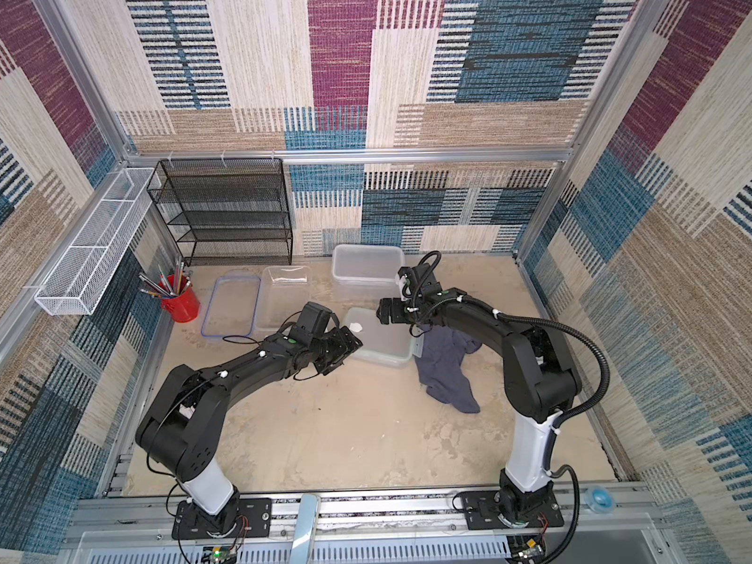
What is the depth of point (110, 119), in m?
0.860
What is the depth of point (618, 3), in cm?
72.7
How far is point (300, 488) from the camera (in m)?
0.788
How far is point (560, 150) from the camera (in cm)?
95.7
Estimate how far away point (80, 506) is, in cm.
78.1
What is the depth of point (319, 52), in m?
0.773
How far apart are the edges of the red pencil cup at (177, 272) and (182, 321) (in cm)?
15.3
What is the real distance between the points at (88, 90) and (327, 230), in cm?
69.6
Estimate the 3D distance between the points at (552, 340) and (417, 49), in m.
0.663
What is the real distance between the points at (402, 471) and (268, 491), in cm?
30.2
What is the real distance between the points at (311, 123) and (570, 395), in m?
0.803
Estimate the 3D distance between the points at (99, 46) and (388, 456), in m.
1.100
